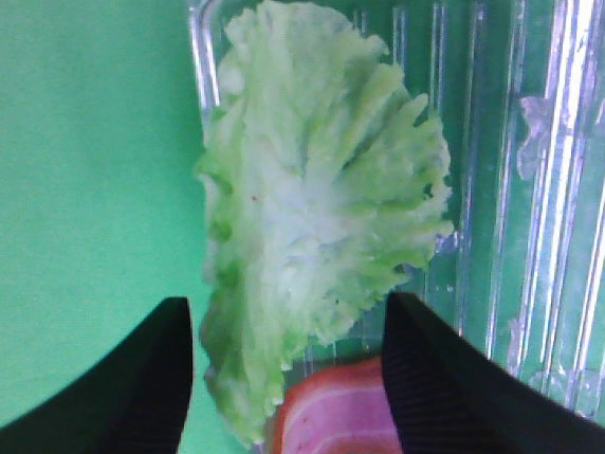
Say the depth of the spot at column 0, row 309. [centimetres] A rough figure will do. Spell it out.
nineteen centimetres
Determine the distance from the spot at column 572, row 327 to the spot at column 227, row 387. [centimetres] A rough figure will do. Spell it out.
fourteen centimetres
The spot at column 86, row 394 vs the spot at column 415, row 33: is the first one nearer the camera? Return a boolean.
true
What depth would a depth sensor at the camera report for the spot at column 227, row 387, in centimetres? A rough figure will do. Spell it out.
twelve centimetres
